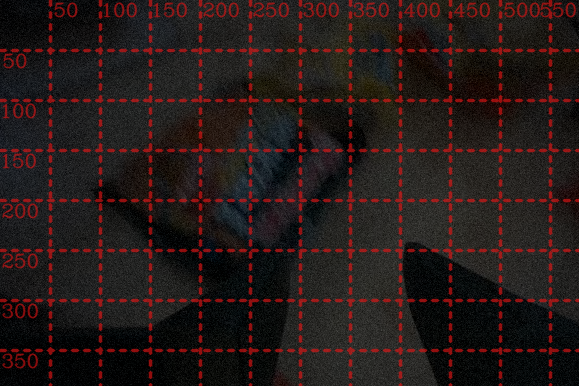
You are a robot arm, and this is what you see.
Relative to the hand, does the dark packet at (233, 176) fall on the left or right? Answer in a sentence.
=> To center on the dark packet at (233, 176), the arm must translate left.
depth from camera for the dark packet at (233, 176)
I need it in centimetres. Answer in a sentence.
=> The camera is separated from the dark packet at (233, 176) by 19.9 cm.
